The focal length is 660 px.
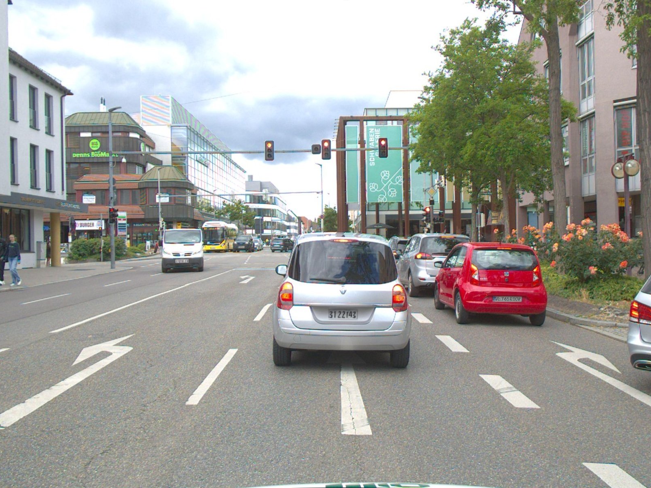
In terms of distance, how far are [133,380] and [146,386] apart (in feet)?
1.30

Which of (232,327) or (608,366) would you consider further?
(232,327)

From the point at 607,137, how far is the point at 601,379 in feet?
83.9

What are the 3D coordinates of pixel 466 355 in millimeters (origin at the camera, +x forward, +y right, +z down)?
(8791, 1890, 1430)

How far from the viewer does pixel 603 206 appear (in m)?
30.3

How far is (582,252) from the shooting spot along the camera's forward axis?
49.6ft

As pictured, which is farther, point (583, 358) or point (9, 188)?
point (9, 188)

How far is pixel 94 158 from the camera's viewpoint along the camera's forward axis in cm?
7890

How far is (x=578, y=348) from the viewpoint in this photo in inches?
369

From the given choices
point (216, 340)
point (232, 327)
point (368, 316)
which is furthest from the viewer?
point (232, 327)

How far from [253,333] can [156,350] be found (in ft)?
6.51

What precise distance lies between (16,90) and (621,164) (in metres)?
30.2

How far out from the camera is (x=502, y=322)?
39.7 feet

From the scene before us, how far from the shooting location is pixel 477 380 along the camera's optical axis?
716cm

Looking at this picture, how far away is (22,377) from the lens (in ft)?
23.2

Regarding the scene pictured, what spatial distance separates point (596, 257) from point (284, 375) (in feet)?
33.3

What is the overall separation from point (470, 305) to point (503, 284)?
0.67 meters

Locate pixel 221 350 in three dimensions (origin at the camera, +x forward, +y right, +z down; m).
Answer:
(8.82, -1.39, 1.36)

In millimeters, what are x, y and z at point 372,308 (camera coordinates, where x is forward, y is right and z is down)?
(7518, 541, 706)

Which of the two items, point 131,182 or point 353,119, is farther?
point 131,182

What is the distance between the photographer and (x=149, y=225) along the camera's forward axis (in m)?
74.2

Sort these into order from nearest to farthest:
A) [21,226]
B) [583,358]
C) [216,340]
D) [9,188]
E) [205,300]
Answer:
1. [583,358]
2. [216,340]
3. [205,300]
4. [9,188]
5. [21,226]

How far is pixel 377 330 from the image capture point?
7459mm
